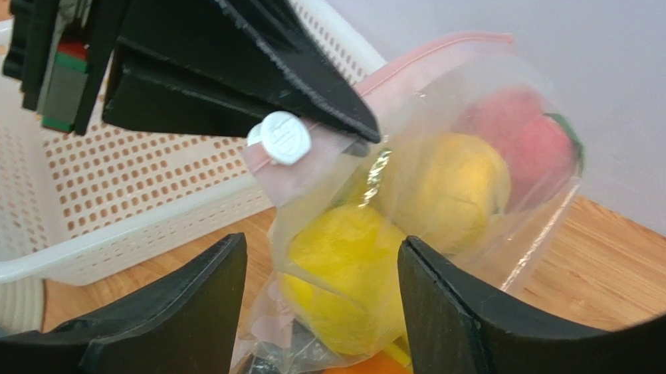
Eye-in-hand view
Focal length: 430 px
Question: Find the distance between the spot at (637, 137) and the spot at (317, 82). Report lengths in centimetres.
Answer: Roughly 39 cm in a straight line.

Question: Depth check: which is nearer the camera, the spot at (26, 52) or the spot at (317, 82)?
Answer: Looks like the spot at (26, 52).

Question: Can you see whether the spot at (199, 369) or the spot at (337, 111) is farther from the camera?
Answer: Looks like the spot at (337, 111).

Question: Can you tell how far the spot at (251, 41) is from the camera? Report lengths in centimetres.
Answer: 11 cm.

